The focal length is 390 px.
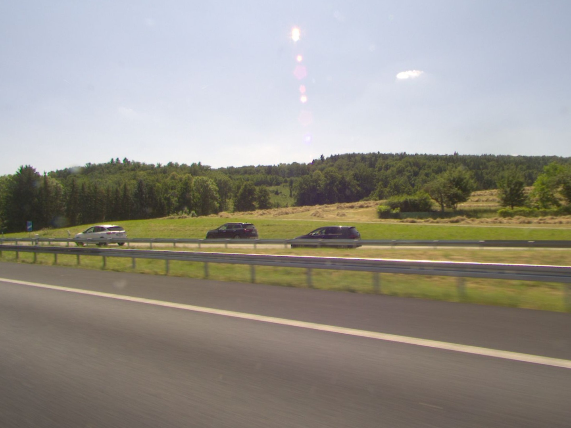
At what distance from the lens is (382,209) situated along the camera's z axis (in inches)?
2143

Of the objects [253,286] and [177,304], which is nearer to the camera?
[177,304]

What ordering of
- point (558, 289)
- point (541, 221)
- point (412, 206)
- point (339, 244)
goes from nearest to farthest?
point (558, 289)
point (339, 244)
point (541, 221)
point (412, 206)

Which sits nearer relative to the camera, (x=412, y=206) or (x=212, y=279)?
(x=212, y=279)

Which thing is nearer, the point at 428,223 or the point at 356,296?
the point at 356,296

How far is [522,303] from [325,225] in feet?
124

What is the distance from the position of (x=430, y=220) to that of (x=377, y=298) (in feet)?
144

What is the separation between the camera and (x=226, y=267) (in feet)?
49.7

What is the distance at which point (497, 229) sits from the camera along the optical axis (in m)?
37.8

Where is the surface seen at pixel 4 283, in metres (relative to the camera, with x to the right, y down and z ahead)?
(-7.79, 1.88, 11.43)

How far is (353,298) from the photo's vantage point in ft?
27.2

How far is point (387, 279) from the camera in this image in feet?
36.7

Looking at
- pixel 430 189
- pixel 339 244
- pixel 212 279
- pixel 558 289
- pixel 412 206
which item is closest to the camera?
pixel 558 289

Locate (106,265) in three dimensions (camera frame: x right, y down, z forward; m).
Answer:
(-7.21, 2.01, 16.37)

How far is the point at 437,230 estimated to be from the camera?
38424 millimetres

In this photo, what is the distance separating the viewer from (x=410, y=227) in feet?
135

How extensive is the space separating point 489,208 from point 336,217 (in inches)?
927

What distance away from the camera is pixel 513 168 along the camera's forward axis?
56.0m

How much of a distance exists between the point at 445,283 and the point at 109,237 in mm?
27520

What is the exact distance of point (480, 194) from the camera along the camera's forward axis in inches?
3008

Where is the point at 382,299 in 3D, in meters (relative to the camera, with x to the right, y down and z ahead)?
(2.11, 1.77, 8.25)

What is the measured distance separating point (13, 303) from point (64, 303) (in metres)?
0.95

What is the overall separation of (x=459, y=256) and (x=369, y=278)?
9.85 feet
